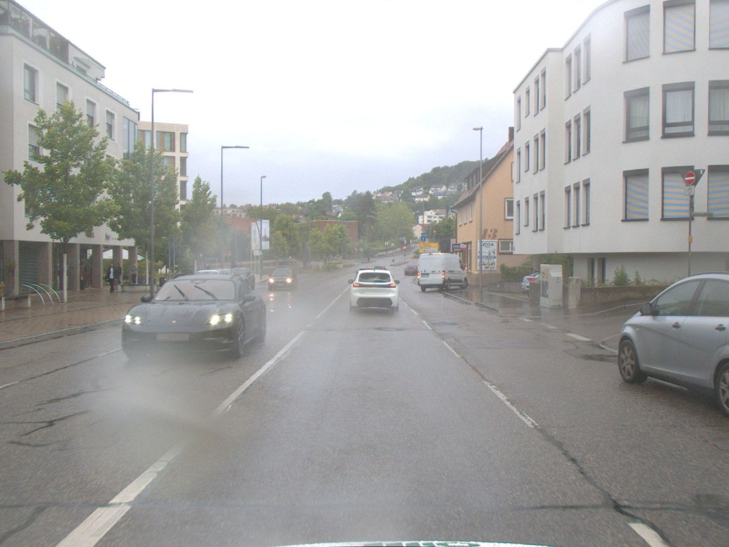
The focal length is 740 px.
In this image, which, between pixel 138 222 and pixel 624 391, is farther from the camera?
pixel 138 222

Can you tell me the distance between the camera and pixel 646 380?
10241 millimetres

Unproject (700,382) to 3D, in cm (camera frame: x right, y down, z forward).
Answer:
(400, 124, 866)

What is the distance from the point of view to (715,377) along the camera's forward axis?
843 cm

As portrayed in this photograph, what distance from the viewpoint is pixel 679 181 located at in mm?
25915

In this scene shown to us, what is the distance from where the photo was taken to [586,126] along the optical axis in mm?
30541

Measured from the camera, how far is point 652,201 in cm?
2623

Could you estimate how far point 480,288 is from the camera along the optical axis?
4725 cm

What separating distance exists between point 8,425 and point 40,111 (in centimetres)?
3859

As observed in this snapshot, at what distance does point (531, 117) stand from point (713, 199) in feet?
46.1

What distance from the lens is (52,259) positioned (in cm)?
4324

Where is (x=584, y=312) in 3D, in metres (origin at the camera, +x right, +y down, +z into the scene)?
(7.08, 1.20, 23.52)

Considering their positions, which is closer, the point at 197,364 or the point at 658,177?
the point at 197,364

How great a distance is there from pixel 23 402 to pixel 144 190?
3925 centimetres

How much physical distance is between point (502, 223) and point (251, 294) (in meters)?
46.1

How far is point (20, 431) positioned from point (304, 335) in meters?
9.84

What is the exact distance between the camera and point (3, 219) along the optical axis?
38.8 meters

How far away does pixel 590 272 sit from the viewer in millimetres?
31981

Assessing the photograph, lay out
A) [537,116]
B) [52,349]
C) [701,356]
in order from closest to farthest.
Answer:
[701,356] → [52,349] → [537,116]

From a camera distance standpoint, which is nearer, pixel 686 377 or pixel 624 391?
pixel 686 377

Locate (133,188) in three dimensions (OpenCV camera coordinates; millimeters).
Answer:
(-14724, -5213, 47346)

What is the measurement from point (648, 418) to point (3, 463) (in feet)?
20.3

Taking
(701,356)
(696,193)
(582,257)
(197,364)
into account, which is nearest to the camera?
(701,356)
